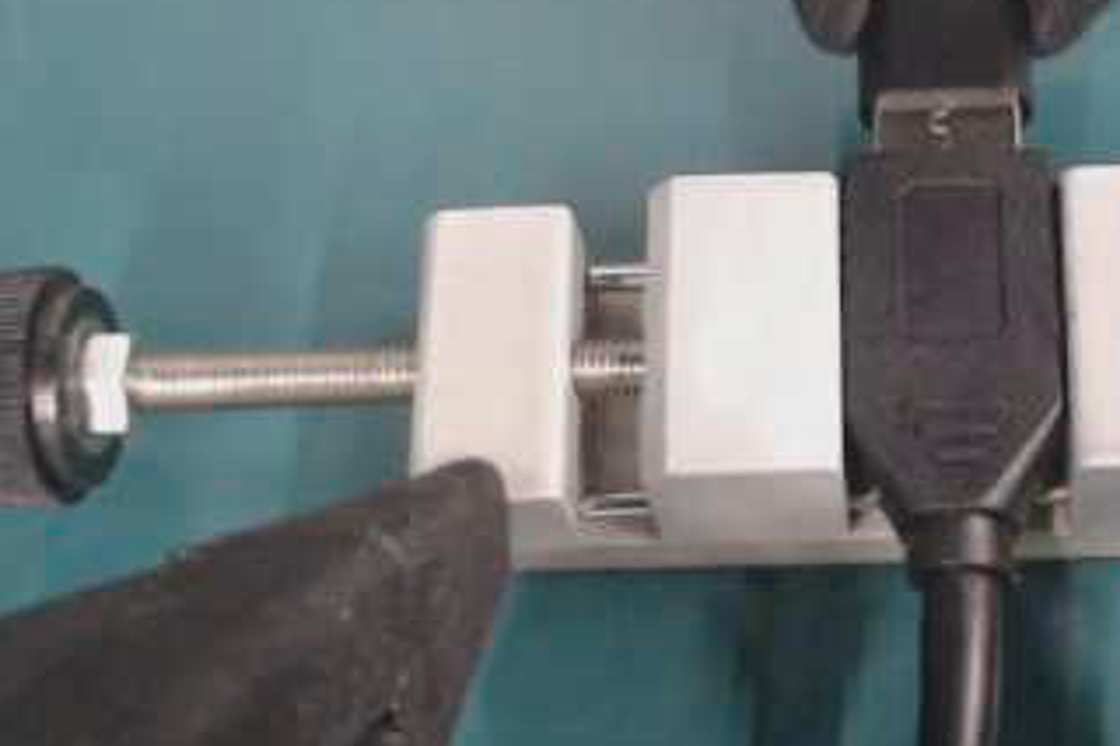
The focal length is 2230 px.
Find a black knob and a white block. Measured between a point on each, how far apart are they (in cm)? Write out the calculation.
Black knob: pixel (15, 439), depth: about 17.2 cm
White block: pixel (740, 313), depth: about 16.7 cm
Gap in the image plane: about 5.7 cm
Depth gap = 17.2 - 16.7 = 0.5 cm
Distance = sqrt(gap in the image plane^2 + depth gap^2) = sqrt(5.7^2 + 0.5^2) = 5.7 cm
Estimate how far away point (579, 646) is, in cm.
18.4
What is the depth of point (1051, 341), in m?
0.165
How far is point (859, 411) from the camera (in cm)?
16.4
